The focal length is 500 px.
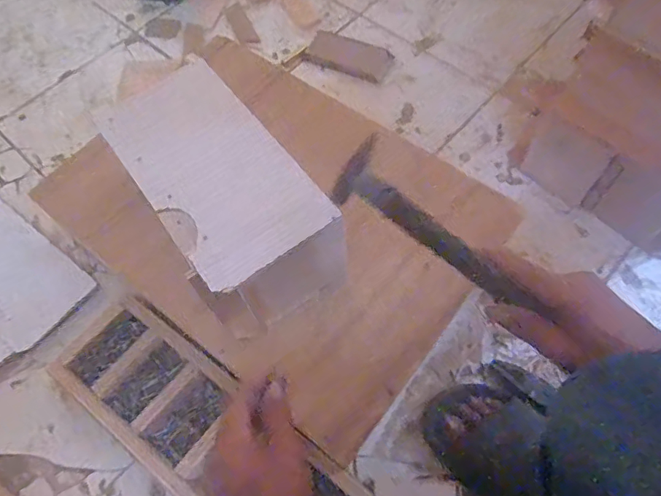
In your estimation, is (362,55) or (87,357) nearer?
(87,357)

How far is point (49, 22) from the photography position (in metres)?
0.945

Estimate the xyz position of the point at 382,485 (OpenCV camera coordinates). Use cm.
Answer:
(5.8, 26.6, 55.8)

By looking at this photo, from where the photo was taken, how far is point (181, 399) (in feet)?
1.978

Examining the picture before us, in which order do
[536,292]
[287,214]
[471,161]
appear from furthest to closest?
[471,161] → [287,214] → [536,292]

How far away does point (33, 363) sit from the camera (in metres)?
0.650

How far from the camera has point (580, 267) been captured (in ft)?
2.237

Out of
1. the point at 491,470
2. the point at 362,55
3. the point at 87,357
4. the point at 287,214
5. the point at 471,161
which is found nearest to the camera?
the point at 287,214

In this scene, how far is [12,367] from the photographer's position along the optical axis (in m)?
0.644

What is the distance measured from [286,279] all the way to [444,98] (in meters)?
0.474

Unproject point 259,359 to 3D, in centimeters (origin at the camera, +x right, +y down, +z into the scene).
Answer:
(-7.3, 11.4, 50.9)

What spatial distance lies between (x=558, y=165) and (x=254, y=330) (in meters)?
0.486

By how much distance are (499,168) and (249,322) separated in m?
0.464

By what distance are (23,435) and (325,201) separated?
492mm

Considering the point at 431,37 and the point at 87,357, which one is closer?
the point at 87,357

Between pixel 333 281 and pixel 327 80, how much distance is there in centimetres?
45.4

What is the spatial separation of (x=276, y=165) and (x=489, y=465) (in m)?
0.398

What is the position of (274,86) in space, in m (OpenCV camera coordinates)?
(-0.077, -0.222, 0.683)

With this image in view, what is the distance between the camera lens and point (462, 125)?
2.626 feet

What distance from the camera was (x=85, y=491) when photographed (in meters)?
0.582

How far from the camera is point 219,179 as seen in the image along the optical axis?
0.458 m

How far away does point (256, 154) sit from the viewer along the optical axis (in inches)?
18.40

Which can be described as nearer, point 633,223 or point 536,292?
point 536,292
